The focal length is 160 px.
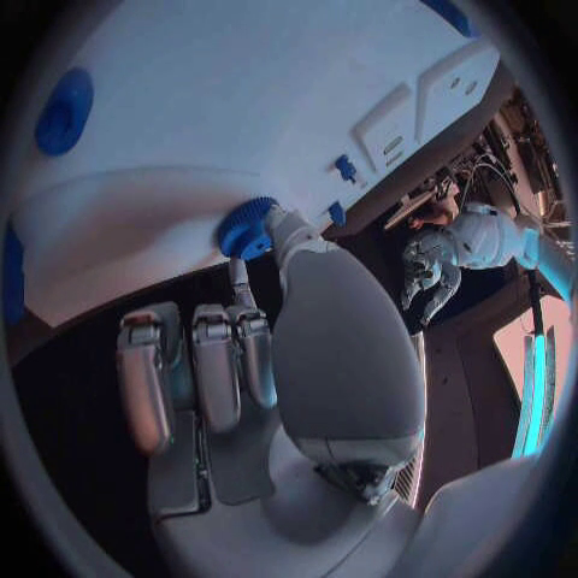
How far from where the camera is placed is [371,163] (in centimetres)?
14.3

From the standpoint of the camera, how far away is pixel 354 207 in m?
0.281

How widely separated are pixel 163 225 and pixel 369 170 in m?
0.212

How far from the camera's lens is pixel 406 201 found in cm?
116.2

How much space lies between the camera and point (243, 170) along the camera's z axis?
78 mm

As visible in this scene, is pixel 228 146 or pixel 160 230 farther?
pixel 160 230

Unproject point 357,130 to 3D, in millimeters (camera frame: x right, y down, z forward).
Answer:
(54, -94, 92)

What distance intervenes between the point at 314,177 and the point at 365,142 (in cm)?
5.0

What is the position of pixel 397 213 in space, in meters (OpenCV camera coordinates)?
(1.079, -0.576, 1.265)

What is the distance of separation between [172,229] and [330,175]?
0.138 meters

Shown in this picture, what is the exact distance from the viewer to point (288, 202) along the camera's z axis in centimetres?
14.6

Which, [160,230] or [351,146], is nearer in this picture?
[160,230]

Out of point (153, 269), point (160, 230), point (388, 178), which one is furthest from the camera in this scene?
point (388, 178)

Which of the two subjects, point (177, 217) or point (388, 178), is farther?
point (388, 178)

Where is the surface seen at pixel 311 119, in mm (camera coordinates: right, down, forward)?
(15, -75, 70)

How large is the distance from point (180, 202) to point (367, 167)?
0.190m

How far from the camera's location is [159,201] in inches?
2.48

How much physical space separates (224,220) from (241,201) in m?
0.019

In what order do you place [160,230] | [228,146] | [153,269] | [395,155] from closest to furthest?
[228,146]
[160,230]
[153,269]
[395,155]

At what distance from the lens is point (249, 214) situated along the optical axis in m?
0.116

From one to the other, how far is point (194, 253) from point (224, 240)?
31 millimetres

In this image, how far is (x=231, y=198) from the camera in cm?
9.8

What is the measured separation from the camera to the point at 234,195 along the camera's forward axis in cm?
9.7
